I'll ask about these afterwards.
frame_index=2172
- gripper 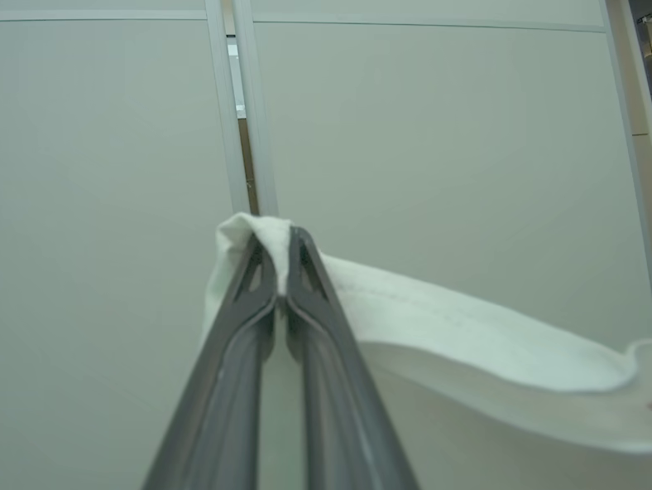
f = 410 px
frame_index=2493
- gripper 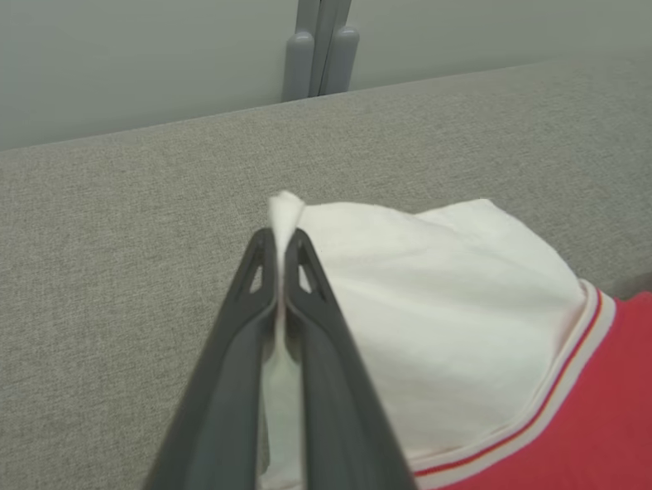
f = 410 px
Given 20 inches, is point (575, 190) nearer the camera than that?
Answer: yep
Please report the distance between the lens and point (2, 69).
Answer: I'd estimate 15.9 inches.
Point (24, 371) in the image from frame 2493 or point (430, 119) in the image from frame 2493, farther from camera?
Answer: I think point (430, 119) in the image from frame 2493.
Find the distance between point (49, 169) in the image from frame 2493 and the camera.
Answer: I'd estimate 9.0 inches.
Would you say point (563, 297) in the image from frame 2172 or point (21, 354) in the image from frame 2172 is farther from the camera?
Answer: Point (563, 297) in the image from frame 2172 is the farther one.
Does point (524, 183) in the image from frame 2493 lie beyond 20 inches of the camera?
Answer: nope
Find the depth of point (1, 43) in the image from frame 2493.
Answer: The camera is 15.0 inches from point (1, 43) in the image from frame 2493.
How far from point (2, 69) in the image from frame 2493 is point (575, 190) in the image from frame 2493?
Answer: About 22.8 inches.
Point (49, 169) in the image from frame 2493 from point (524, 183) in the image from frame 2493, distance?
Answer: Roughly 11.9 inches in a straight line.
